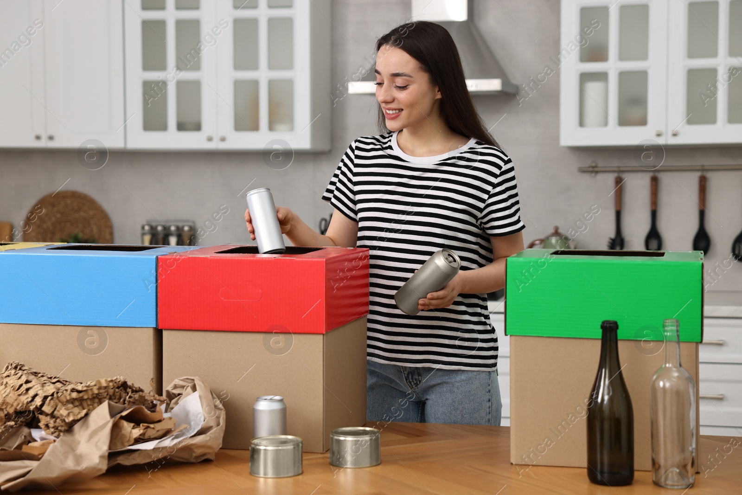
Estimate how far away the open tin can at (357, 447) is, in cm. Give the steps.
Edge pixels: (329, 447), (380, 447)
Real size ≈ 9.7 cm
Apparent size = 380 − 329 = 51 px
Focal length ≈ 1970 px
Distance = focal length × real size ÷ apparent size = 1970 × 9.7 ÷ 51 = 374.7 cm
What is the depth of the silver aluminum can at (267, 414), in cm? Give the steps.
Edge pixels: (269, 395), (269, 435)
Real size ≈ 7.8 cm
Apparent size = 435 − 395 = 40 px
Distance = focal length × real size ÷ apparent size = 1970 × 7.8 ÷ 40 = 384.1 cm
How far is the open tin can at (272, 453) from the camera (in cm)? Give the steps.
Edge pixels: (249, 456), (302, 456)
Real size ≈ 10.1 cm
Apparent size = 302 − 249 = 53 px
Distance = focal length × real size ÷ apparent size = 1970 × 10.1 ÷ 53 = 375.4 cm
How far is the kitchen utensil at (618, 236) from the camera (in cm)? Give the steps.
Edge pixels: (615, 176), (615, 249)
Real size ≈ 30.8 cm
Apparent size = 249 − 176 = 73 px
Distance = focal length × real size ÷ apparent size = 1970 × 30.8 ÷ 73 = 831.2 cm
